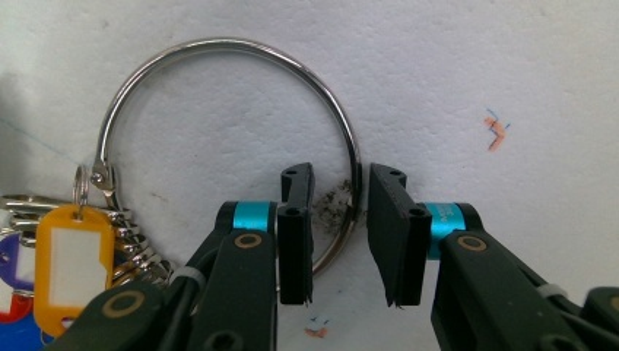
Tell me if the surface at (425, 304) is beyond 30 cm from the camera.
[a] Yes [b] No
b

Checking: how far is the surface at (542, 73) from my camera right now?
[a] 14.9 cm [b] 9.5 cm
b

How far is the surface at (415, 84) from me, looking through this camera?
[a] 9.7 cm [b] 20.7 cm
a

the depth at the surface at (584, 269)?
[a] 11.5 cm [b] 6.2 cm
a

